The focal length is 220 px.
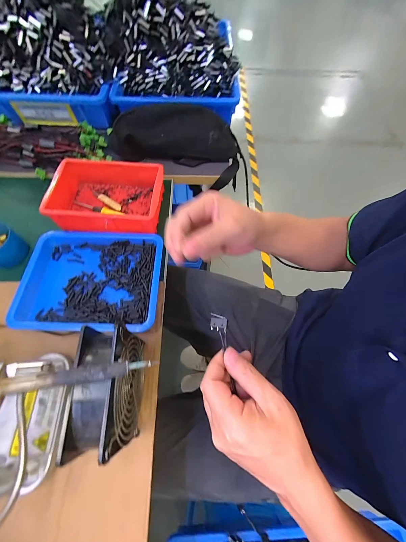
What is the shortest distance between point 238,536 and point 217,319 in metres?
0.43

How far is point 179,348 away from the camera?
1069mm

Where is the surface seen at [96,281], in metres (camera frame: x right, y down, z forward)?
(-0.184, 0.018, 0.387)

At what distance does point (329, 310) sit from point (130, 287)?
1.087ft

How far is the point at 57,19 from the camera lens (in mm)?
446

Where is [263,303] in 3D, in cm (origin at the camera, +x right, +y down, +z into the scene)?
(13.4, 7.2, 49.9)

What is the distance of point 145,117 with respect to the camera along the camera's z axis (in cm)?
45.8

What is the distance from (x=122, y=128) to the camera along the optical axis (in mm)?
453

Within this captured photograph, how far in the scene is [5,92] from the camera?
0.50 metres

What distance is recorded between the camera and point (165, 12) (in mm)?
456

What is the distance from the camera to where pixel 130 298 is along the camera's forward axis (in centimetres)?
36.9

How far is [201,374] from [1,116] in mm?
921

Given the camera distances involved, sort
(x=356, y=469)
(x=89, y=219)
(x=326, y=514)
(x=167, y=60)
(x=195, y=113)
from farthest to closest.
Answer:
(x=167, y=60), (x=195, y=113), (x=89, y=219), (x=356, y=469), (x=326, y=514)

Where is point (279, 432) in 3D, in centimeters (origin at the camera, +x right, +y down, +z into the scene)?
(6.7, 14.1, 19.6)

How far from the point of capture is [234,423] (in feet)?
0.65

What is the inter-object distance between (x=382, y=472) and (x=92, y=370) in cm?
30.7

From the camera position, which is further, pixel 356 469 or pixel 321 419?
pixel 321 419

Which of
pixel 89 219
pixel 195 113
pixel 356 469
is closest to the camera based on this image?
pixel 356 469

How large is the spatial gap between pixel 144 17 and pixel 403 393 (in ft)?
2.43

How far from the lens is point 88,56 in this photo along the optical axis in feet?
1.61

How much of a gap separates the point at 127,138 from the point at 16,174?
0.871ft

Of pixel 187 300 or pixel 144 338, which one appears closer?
pixel 144 338

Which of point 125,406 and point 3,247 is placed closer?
point 125,406
